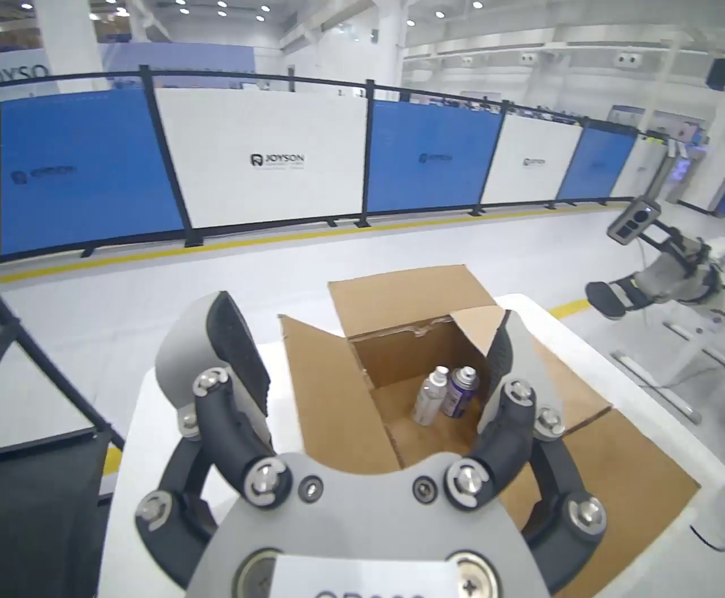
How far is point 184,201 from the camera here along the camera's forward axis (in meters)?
2.027

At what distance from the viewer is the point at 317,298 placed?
5.764 feet

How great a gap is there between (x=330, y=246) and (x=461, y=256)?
1136 millimetres

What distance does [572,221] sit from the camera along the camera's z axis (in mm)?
3289

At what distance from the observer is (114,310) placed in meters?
1.531

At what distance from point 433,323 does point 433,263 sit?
6.084 feet

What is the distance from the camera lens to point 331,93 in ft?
6.461

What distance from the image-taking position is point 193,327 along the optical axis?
8.6 cm

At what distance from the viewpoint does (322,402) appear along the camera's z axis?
25.2 centimetres

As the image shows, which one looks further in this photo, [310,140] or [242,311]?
[310,140]

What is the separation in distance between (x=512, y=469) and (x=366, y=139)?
102.23 inches

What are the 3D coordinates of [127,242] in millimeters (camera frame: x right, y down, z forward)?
(-1915, -447, 2045)

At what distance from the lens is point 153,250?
2.079 meters

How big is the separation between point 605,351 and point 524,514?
177.8 cm

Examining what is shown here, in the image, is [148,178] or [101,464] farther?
[148,178]

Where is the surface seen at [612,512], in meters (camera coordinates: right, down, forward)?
(0.234, 0.207, 0.235)

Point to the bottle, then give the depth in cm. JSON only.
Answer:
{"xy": [427, 393], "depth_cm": 42.1}

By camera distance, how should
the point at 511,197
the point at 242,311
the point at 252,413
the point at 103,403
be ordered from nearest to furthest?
the point at 252,413 < the point at 103,403 < the point at 242,311 < the point at 511,197
